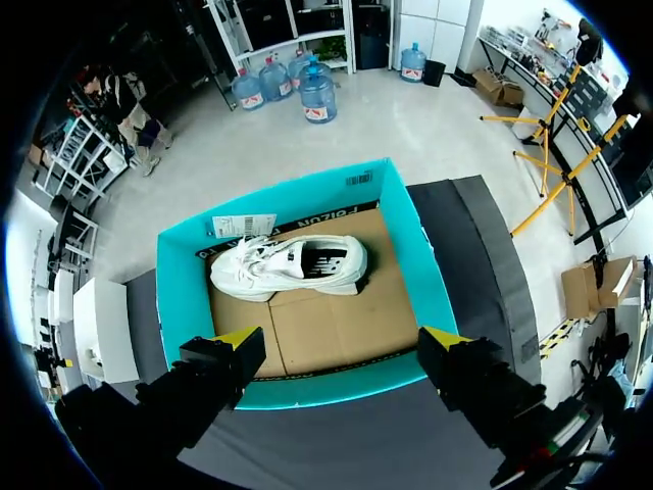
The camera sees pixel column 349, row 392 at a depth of 0.21 metres.
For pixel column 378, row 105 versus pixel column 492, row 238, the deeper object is pixel column 378, row 105.
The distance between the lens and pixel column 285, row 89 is 1.62 metres.
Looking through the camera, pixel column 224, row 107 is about 1.78 metres away.
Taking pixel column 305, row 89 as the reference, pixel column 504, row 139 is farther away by 0.20 metres.
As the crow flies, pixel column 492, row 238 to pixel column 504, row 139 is 1.93 metres.
